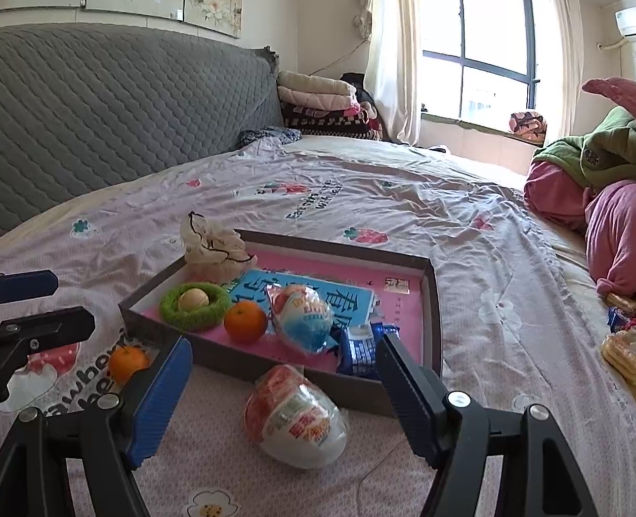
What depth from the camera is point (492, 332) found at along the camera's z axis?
11.58 inches

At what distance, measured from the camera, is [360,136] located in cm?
186.7

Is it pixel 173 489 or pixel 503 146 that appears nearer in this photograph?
pixel 173 489

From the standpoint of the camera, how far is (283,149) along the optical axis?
1.140m

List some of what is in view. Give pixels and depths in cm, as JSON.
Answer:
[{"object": "wrapped egg-shaped treat", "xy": [296, 417], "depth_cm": 15.7}, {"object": "bedsheet", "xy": [462, 219], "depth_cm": 60.1}, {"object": "grey tray", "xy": [432, 308], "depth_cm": 30.5}, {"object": "loose tangerine", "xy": [128, 361], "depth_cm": 20.3}]

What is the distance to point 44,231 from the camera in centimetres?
42.1

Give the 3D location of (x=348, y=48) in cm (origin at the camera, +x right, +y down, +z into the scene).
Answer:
(33.2, -191.0, 229.0)

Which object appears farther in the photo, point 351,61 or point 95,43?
point 351,61

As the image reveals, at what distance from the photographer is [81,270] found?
0.353 m

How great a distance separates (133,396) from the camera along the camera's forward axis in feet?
0.229

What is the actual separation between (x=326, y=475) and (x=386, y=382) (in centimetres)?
11.0

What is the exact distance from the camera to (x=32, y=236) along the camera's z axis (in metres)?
0.388

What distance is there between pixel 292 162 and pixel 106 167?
0.581m

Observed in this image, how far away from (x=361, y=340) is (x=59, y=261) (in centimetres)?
46.2

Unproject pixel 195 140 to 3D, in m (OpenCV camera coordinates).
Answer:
(-0.481, -0.478, 1.084)

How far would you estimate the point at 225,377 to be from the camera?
23.3cm

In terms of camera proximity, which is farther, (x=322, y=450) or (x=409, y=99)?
(x=409, y=99)

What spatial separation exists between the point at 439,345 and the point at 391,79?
263.9cm
